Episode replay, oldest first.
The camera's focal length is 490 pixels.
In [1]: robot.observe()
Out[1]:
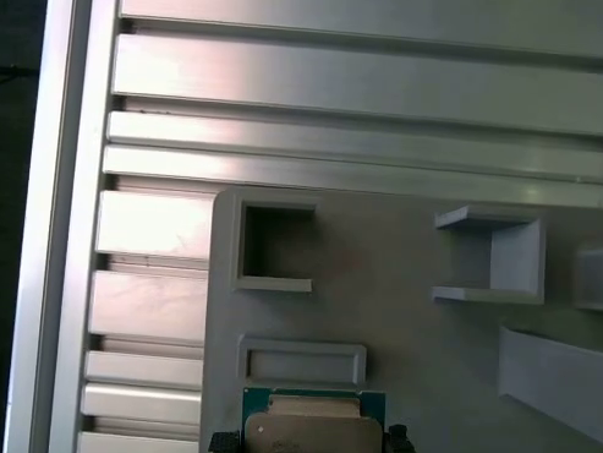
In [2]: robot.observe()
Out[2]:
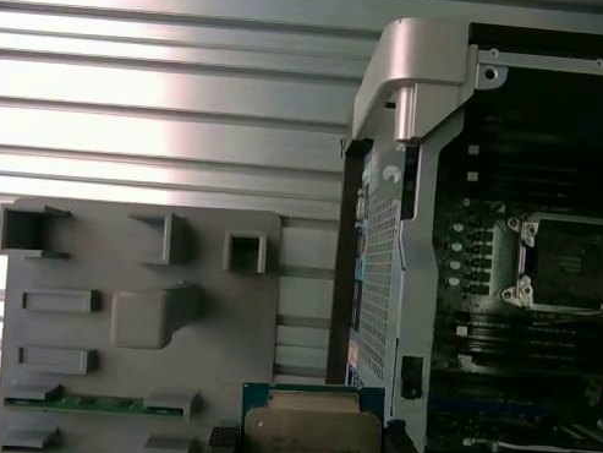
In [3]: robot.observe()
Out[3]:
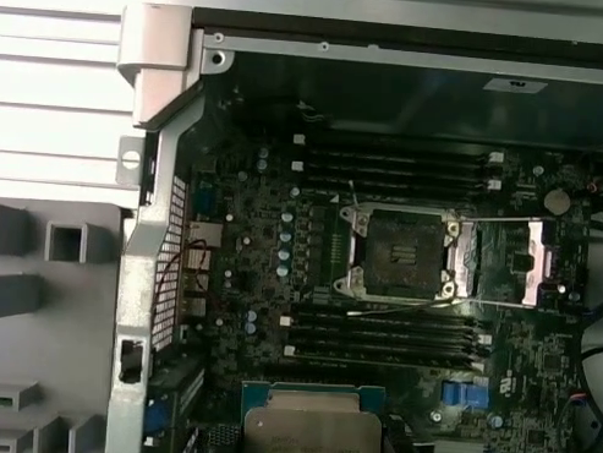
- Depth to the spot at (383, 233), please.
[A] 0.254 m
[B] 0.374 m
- B
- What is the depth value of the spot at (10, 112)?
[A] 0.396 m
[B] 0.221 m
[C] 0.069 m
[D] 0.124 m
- A
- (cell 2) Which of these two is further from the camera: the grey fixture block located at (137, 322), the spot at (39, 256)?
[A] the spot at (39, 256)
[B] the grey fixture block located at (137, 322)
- A
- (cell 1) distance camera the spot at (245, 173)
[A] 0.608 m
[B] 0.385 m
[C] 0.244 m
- C
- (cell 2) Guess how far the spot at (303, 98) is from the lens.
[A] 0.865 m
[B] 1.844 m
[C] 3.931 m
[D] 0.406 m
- D
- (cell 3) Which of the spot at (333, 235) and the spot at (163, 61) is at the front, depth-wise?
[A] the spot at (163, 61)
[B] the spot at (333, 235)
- A
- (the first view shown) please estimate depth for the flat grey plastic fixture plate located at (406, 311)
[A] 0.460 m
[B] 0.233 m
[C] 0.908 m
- B
